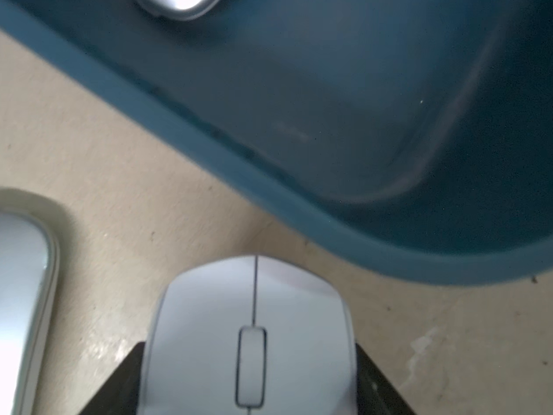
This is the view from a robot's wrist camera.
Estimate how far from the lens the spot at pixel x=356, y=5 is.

12.6cm

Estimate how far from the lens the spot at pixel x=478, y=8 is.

13.0cm

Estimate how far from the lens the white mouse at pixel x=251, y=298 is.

8.1cm

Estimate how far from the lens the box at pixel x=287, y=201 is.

5.9cm

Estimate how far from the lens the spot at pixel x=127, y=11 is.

12.0cm

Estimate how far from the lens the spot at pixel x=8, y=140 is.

11.9cm

